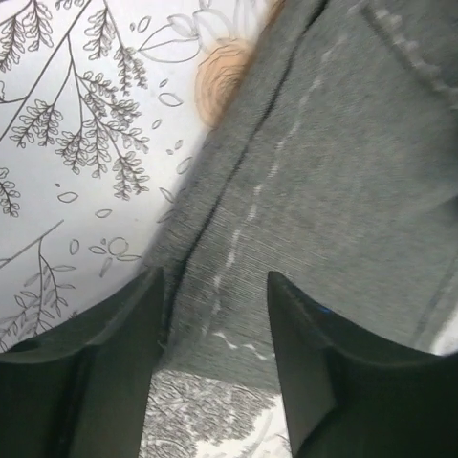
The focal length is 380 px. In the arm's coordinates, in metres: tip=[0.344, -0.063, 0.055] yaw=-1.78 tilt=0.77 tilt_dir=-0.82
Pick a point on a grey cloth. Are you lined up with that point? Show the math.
Grey cloth: pixel (355, 169)
Spot straight below the gripper: (185, 258)
Offset right in the picture: about 0.101 m
Offset up in the picture: about 0.037 m
Picture right, in the arm's axes = (cos(yaw), sin(yaw)) = (cos(-1.78), sin(-1.78)) = (-0.208, -0.978)
Picture up, in the arm's axes = (-sin(yaw), cos(yaw)) = (0.978, -0.208)
Move = offset right * picture right + offset up * picture up = 0.101 * (-0.208, -0.978) + 0.037 * (0.978, -0.208) = (0.015, -0.106) m
Goal = tip + move = (0.344, -0.063) + (0.015, -0.106) = (0.359, -0.169) m
Distance to move = sqrt(0.015^2 + (-0.106)^2) = 0.107 m
Lined up (within 0.02 m)? 0.107 >= 0.02, so no
